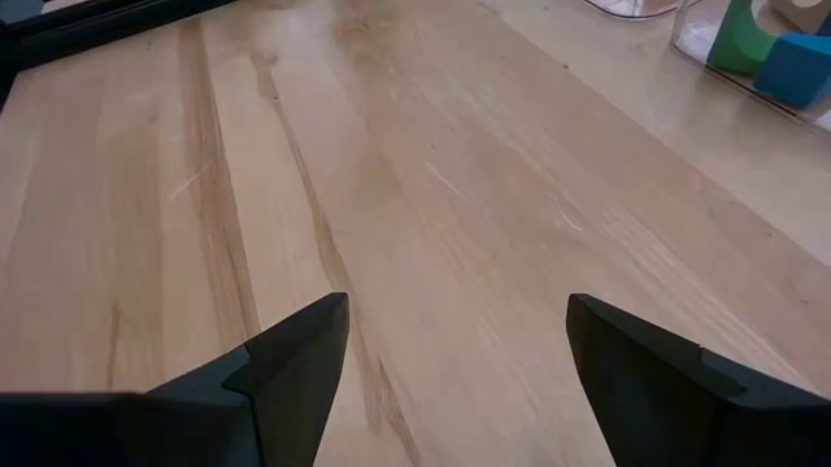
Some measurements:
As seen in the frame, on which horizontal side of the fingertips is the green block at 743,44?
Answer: Right
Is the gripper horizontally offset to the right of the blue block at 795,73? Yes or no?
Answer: No
